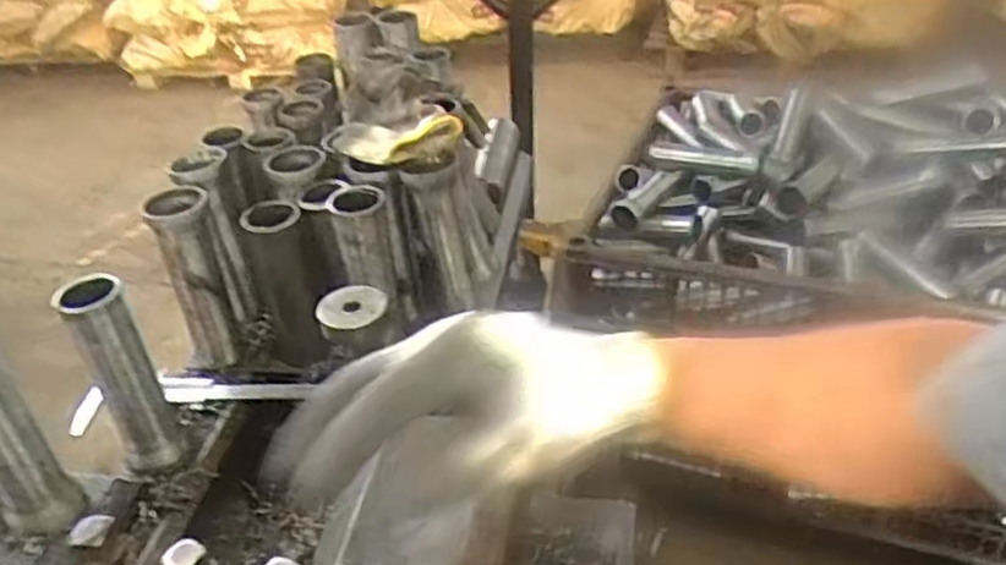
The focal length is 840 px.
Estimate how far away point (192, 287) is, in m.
0.82
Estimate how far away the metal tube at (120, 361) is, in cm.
74.1
